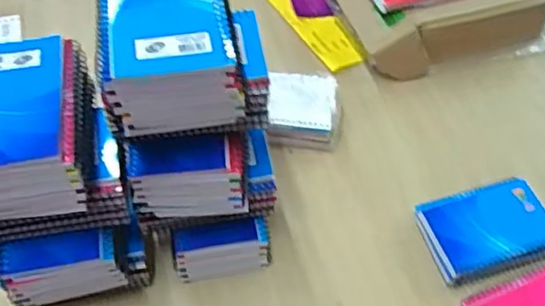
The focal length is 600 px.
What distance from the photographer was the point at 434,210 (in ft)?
2.090

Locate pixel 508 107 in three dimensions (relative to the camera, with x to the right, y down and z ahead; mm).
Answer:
(310, -61, 770)

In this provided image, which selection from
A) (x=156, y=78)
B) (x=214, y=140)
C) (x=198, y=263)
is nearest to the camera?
(x=156, y=78)

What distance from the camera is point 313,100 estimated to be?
28.37 inches

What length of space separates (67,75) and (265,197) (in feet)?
0.671

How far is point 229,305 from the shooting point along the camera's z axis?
0.625 metres

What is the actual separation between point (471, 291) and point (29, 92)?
453mm

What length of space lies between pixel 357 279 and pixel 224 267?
0.143 m

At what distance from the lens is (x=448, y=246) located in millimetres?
610

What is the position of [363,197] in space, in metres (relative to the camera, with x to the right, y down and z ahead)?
(0.107, 0.053, 0.694)

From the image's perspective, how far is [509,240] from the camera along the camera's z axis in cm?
61.3

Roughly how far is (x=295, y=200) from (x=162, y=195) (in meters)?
0.224

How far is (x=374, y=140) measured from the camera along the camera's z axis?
74.4 cm

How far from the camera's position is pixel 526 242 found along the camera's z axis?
613 mm

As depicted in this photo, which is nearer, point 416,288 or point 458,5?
point 416,288

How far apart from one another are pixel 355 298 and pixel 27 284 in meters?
0.314

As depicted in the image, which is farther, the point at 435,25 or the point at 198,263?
the point at 435,25

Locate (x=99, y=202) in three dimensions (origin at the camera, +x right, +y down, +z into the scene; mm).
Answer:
(-141, 41, 497)

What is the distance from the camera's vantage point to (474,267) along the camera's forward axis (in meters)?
0.596

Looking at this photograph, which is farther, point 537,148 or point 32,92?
point 537,148

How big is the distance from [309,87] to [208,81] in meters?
0.331

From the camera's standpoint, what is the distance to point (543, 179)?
0.709 meters

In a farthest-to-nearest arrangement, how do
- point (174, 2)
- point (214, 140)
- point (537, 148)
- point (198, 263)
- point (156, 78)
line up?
1. point (537, 148)
2. point (198, 263)
3. point (214, 140)
4. point (174, 2)
5. point (156, 78)
